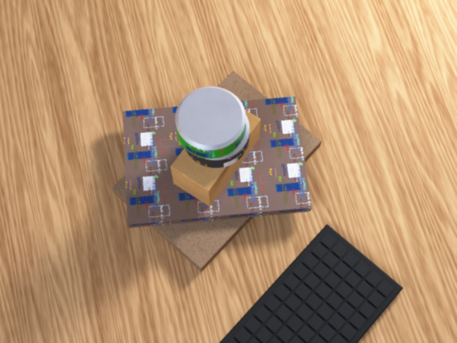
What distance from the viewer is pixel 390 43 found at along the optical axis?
107.4 cm

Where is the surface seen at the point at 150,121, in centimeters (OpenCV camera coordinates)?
(-11.0, -7.0, 98.7)

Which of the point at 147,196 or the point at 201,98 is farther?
the point at 147,196

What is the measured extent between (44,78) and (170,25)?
207 mm

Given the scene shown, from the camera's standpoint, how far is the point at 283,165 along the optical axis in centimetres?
96.2

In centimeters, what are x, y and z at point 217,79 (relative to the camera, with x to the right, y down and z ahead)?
(-1.7, -13.7, 105.2)

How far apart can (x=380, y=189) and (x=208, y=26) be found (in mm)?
362

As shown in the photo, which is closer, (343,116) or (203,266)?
(203,266)

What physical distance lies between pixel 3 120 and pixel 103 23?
0.213m

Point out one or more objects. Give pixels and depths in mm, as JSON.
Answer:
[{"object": "book", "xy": [246, 191], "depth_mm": 948}]

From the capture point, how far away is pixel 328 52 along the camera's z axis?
1068 mm

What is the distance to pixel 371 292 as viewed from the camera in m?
0.918

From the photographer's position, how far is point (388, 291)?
0.916 meters

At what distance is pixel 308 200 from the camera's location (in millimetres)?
943

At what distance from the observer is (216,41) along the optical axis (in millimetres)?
1077

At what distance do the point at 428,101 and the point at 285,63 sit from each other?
0.218 m

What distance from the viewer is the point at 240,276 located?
94.2cm

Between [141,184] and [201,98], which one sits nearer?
[201,98]
